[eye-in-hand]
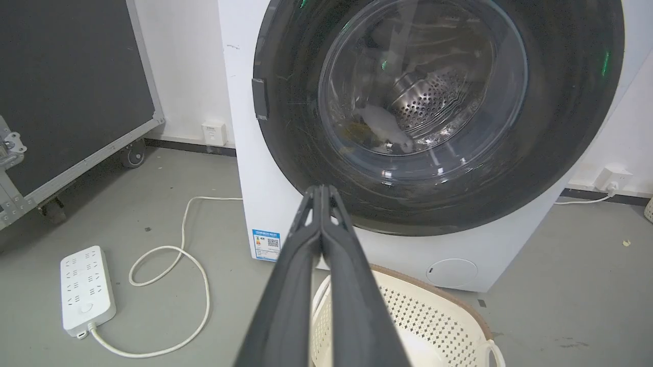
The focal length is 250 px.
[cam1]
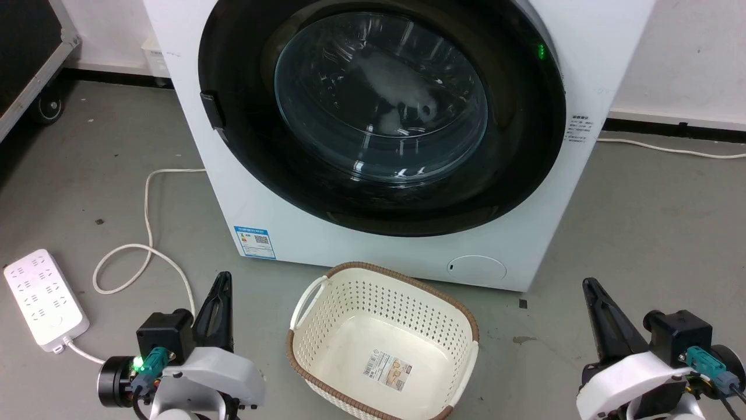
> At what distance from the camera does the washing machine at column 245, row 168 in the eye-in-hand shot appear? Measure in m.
Approximately 0.502 metres
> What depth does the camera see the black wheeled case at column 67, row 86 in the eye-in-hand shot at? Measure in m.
Approximately 0.677 metres
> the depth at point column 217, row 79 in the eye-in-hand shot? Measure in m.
Approximately 0.973 metres
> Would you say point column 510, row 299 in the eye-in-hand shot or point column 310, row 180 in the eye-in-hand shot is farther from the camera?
Point column 510, row 299 in the eye-in-hand shot
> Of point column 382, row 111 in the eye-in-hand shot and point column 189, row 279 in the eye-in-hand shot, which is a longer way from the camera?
Point column 189, row 279 in the eye-in-hand shot
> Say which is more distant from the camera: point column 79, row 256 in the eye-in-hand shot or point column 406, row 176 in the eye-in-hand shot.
Point column 79, row 256 in the eye-in-hand shot
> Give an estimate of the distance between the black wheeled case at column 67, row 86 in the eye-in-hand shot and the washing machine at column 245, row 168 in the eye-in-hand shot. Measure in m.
Approximately 0.646 metres
